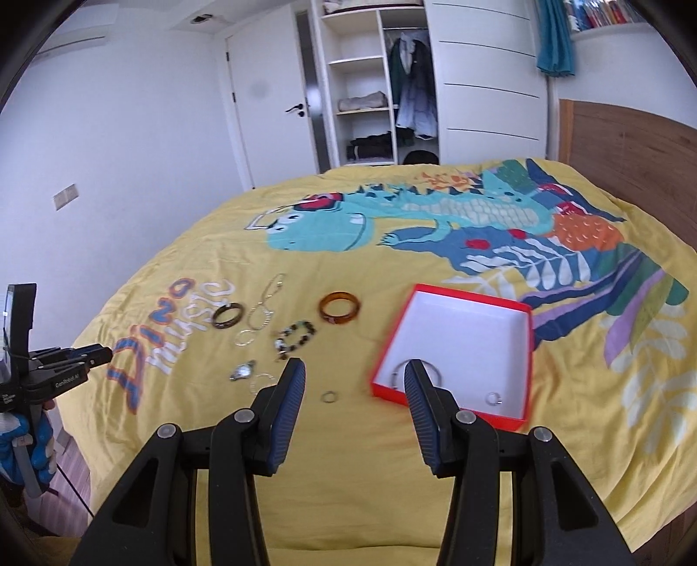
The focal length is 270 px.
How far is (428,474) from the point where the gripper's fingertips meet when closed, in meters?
0.22

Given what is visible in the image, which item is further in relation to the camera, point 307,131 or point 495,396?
point 307,131

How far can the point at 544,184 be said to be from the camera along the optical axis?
76.2cm

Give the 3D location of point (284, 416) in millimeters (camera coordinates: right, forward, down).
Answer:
(-23, 81, 40)

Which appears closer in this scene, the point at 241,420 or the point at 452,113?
the point at 241,420

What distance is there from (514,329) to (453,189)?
717 millimetres

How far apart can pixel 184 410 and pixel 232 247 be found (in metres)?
0.55

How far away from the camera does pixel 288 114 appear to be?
174.1 cm

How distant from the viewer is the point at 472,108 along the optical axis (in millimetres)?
1206

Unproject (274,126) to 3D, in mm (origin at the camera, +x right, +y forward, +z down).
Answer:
(-674, 1869, -1435)

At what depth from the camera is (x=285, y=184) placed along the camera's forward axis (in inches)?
51.95

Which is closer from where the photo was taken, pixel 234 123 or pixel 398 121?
pixel 398 121

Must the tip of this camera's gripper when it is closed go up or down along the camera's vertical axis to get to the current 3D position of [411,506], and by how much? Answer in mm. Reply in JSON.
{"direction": "down", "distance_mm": 190}

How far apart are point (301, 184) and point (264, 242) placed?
62.8cm

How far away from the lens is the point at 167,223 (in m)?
1.60

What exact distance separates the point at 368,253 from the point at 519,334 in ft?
1.24

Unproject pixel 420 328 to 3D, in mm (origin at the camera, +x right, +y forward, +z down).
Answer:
(107, 425, 52)

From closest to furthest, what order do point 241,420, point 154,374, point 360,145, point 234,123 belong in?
point 241,420, point 154,374, point 360,145, point 234,123

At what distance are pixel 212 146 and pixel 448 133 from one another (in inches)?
77.19

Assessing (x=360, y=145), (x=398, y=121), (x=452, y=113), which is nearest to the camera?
(x=452, y=113)

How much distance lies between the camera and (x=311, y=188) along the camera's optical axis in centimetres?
114.7

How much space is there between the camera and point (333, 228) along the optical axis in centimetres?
76.4

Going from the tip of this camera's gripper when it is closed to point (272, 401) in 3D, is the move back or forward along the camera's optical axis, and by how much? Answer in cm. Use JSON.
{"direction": "back", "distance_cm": 4.5}

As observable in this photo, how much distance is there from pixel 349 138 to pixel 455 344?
187.2cm

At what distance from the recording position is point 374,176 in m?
1.14

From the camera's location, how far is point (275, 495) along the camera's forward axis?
24.2 cm

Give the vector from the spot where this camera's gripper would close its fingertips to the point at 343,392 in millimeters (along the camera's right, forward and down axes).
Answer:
(-16, 225, 96)
